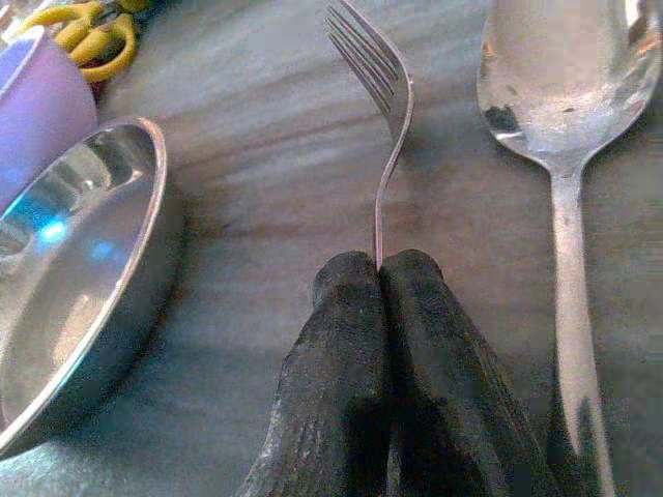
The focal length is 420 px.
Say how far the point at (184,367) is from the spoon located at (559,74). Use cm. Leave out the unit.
14.5
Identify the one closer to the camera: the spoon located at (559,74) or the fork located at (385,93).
spoon
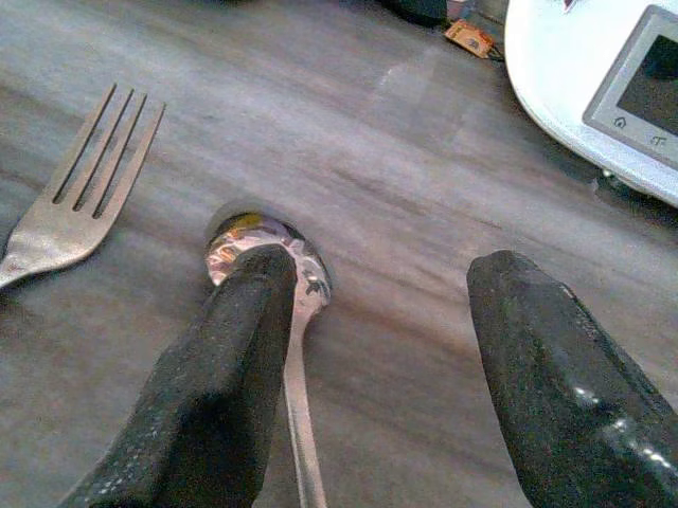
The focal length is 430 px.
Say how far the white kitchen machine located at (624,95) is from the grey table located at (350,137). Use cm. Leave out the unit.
18.7
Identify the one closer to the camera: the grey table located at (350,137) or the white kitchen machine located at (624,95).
grey table
